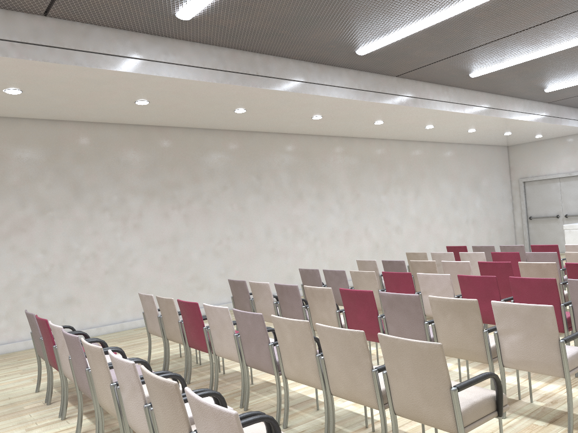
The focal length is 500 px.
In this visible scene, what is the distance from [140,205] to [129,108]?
1849mm

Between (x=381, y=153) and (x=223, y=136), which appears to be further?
(x=381, y=153)

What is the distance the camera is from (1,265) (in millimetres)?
7397

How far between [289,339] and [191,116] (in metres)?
5.70

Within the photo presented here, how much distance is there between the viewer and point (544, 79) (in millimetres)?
9820

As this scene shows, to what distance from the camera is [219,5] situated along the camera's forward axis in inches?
214

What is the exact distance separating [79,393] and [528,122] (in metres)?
11.3

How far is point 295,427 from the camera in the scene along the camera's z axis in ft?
12.7

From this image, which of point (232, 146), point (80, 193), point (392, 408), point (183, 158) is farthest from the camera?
point (232, 146)

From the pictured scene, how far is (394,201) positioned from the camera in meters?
12.8

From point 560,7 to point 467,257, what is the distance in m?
3.76

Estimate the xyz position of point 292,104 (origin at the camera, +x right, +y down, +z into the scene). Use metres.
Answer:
(0.05, -1.83, 8.15)

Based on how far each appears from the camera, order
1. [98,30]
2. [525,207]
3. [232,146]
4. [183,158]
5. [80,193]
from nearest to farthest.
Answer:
[98,30], [80,193], [183,158], [232,146], [525,207]

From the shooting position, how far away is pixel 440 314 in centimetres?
407

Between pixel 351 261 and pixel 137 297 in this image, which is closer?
pixel 137 297

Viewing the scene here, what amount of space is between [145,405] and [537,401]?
10.1 ft

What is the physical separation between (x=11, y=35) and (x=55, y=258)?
12.4 feet

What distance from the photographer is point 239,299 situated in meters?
6.61

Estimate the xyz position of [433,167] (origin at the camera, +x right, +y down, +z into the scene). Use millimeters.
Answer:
(3998, -1376, 13821)

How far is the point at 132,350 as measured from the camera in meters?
6.88

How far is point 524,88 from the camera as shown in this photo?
1045cm

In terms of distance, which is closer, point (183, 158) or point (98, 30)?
point (98, 30)

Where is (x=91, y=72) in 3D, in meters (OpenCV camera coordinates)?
(-2.28, -1.68, 5.80)
